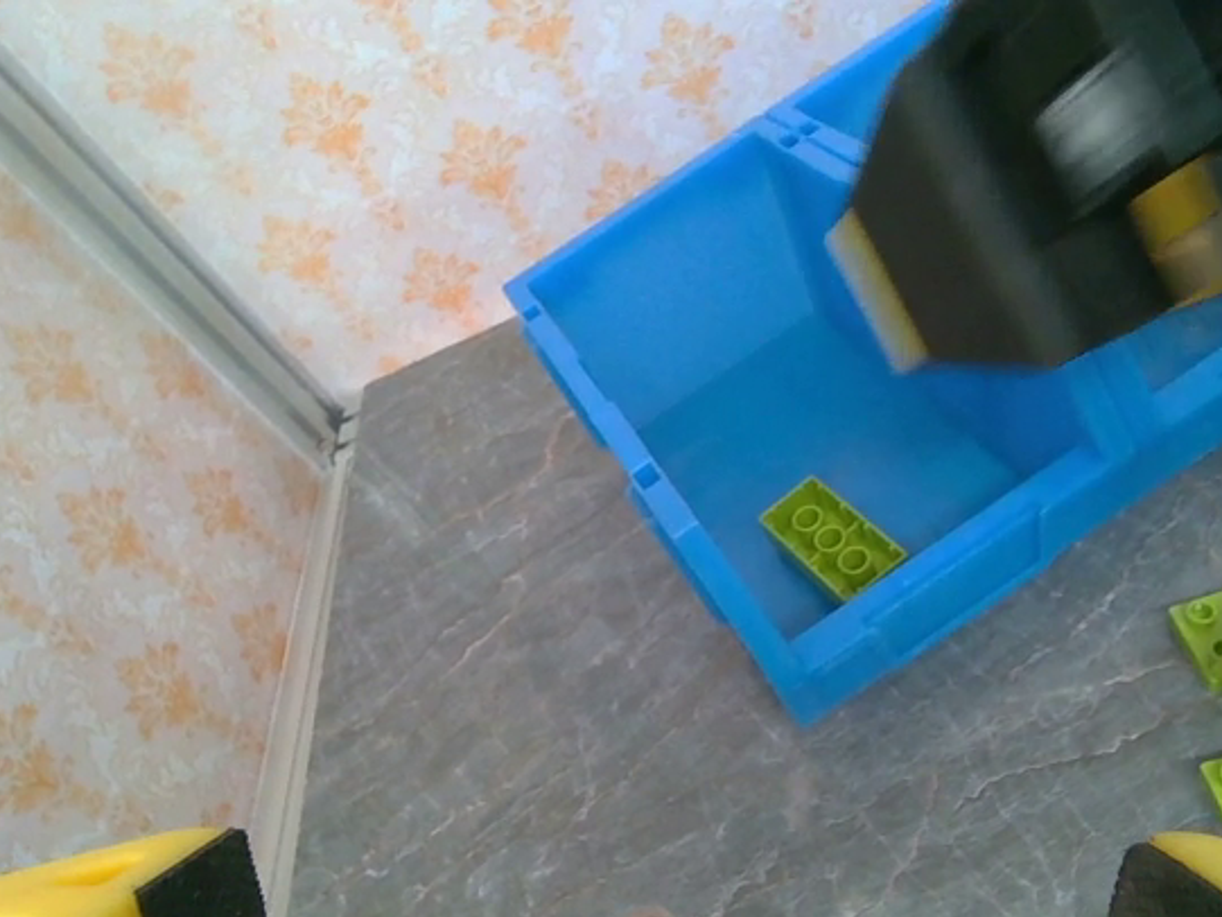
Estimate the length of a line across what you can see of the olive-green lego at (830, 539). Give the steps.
Actual size ~ 3.3 cm
Edge pixels: (802, 568), (857, 513)
Size in the image = sqrt((857 - 802)**2 + (568 - 513)**2) = 78 px
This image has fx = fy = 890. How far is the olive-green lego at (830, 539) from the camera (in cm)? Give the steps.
Depth = focal length * actual size / size in the image = 890 * 3.3 / 78 = 37.7 cm
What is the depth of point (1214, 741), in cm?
29.4
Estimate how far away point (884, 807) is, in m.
0.33
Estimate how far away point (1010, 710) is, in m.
0.33
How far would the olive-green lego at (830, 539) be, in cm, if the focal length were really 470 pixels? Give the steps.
Depth = focal length * actual size / size in the image = 470 * 3.3 / 78 = 19.9 cm
